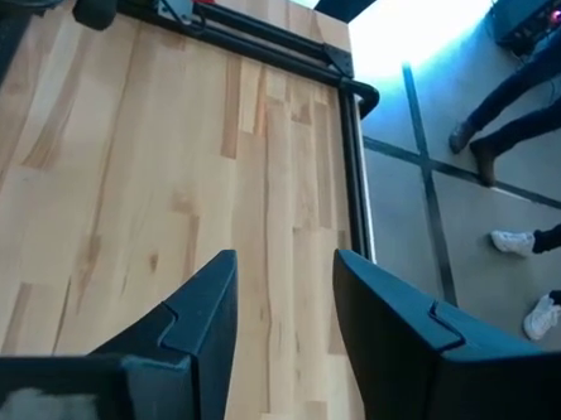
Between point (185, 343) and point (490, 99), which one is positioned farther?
point (490, 99)

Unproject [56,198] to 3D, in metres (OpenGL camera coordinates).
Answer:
(-0.251, 0.013, -0.442)

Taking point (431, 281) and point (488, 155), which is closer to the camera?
point (431, 281)

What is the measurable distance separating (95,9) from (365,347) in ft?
1.36

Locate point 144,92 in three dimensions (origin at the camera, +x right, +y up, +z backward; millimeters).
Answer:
(-187, 162, -551)

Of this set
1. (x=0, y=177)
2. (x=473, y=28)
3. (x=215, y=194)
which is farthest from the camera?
(x=473, y=28)

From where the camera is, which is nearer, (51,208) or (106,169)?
(51,208)

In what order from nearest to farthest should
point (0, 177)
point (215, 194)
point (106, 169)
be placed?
point (0, 177)
point (106, 169)
point (215, 194)

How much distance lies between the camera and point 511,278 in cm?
210.4

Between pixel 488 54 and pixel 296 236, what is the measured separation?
315.7cm

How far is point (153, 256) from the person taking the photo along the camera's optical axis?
0.47m

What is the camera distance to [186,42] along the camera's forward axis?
623mm

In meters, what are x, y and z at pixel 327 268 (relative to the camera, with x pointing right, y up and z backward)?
(0.064, -0.080, -0.573)

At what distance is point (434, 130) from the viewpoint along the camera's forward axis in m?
2.35

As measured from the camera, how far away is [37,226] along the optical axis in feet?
1.38

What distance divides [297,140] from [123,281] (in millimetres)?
340

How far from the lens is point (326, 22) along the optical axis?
2.636 feet

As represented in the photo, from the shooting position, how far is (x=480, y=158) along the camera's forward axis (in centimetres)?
231.8

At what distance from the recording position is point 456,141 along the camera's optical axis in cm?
232.8

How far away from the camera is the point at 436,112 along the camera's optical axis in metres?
2.44

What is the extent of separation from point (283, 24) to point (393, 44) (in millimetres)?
2053

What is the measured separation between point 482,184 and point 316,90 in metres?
1.92

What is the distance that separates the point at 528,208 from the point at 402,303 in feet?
9.00
